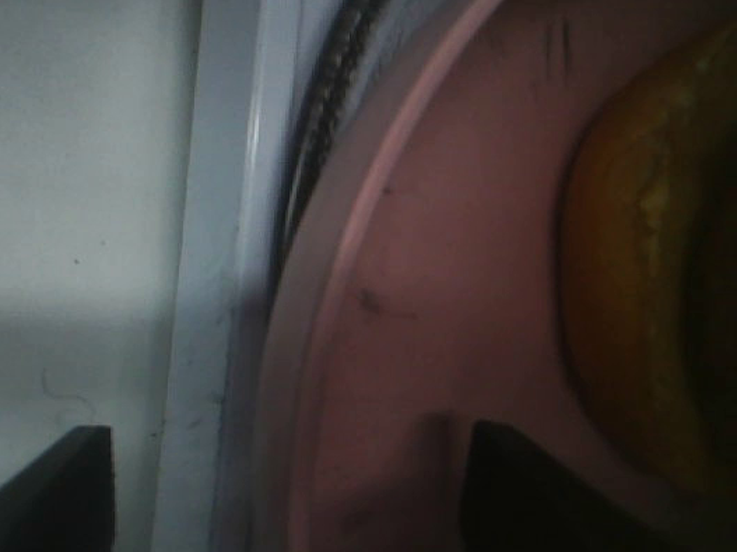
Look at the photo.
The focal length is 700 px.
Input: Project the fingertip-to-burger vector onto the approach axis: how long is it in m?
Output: 0.034
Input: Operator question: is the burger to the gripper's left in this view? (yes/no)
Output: No.
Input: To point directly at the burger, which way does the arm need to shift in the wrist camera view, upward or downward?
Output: up
